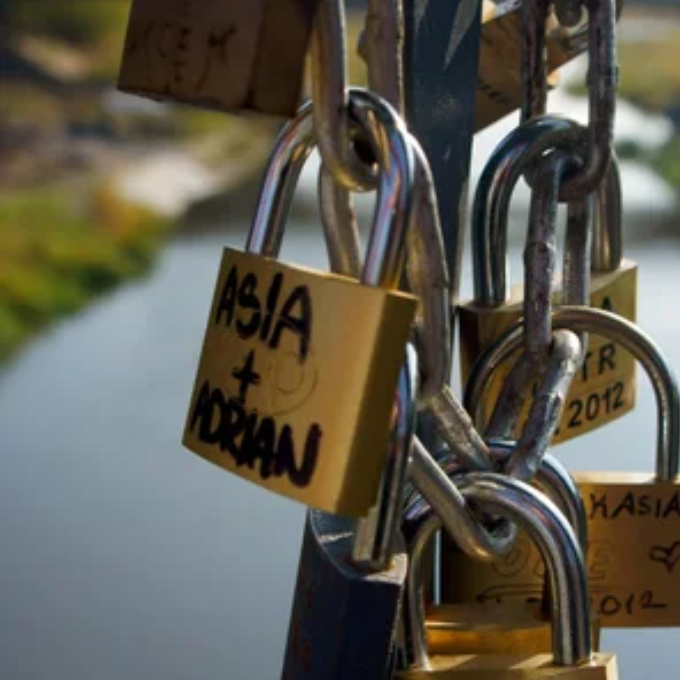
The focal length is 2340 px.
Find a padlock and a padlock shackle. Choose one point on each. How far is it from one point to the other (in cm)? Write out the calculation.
Padlock: at (343, 637), depth ~ 35.9 cm
Padlock shackle: at (393, 478), depth ~ 36.0 cm
Offset across the image ~ 2.6 cm
Depth offset = 36.0 - 35.9 = 0.1 cm
Distance = sqrt(offset across the image**2 + depth offset**2) = sqrt(2.6**2 + 0.1**2) = 2.6 cm
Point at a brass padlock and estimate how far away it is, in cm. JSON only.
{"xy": [308, 338], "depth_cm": 34.3}
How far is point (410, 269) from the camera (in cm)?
34.8
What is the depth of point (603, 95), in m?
0.41
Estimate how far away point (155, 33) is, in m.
0.34
